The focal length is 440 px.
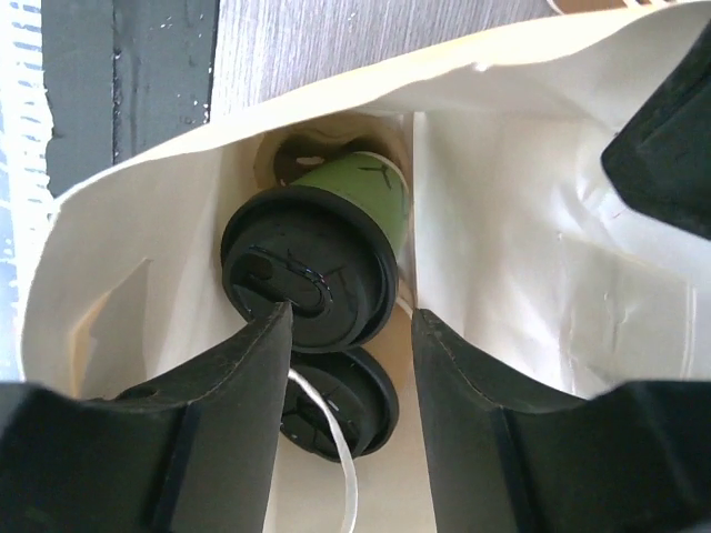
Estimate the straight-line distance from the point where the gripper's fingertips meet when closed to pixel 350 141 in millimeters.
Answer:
179

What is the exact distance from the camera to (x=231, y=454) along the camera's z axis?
8.1 cm

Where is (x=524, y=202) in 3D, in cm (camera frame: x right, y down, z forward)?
(12.7, -4.8, 32.7)

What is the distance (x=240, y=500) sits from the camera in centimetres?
8.8

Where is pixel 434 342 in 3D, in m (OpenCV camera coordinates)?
(0.019, 0.019, 0.108)

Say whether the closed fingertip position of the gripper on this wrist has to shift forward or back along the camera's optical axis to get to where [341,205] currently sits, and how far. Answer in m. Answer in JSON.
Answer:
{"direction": "forward", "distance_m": 0.025}

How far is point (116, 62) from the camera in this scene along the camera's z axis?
27.4 cm

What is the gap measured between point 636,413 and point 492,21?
31.2 cm

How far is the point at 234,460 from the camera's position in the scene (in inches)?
3.29

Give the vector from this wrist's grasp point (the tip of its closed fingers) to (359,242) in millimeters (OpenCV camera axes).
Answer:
(4, -28, 29)

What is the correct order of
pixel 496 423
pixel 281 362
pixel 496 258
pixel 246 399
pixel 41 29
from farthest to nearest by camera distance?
1. pixel 496 258
2. pixel 41 29
3. pixel 281 362
4. pixel 246 399
5. pixel 496 423

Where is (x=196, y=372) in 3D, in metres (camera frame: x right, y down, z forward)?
(-0.032, 0.021, 0.086)

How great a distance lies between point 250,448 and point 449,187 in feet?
0.872

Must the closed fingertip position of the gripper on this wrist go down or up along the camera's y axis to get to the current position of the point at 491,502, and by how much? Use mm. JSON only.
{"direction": "down", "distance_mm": 20}

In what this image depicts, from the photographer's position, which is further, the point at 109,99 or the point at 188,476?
the point at 109,99

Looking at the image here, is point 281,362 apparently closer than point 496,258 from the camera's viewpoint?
Yes

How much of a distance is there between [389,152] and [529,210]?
0.385 ft

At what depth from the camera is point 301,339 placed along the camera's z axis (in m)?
0.187

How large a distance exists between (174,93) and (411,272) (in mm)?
209

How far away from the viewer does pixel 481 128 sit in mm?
303

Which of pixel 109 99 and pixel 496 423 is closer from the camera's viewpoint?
pixel 496 423

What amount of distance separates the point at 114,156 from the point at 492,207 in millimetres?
272

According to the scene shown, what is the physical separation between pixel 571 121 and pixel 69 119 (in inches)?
13.18

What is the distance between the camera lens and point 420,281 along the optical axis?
0.344 metres

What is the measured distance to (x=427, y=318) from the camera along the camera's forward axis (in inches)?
5.05

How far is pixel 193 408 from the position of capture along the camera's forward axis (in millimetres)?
64

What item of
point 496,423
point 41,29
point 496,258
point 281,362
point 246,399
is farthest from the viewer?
point 496,258
